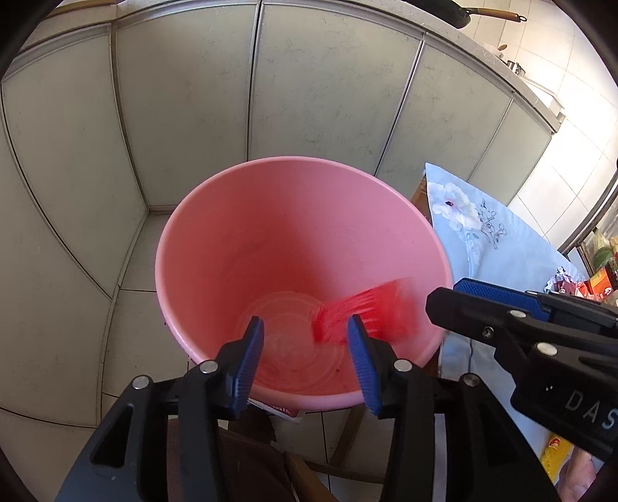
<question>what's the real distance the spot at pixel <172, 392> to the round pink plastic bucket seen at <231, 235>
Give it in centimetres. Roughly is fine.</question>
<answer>Approx. 20 centimeters</answer>
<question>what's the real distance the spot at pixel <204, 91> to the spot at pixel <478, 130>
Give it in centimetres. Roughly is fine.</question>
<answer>Approx. 82 centimeters</answer>
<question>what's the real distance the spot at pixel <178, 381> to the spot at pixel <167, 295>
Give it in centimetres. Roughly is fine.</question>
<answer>Approx. 7 centimeters</answer>
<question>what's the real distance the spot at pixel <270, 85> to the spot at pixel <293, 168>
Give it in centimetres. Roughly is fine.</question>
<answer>Approx. 40 centimeters</answer>
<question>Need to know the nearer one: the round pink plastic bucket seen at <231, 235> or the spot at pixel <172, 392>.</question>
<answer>The spot at pixel <172, 392></answer>
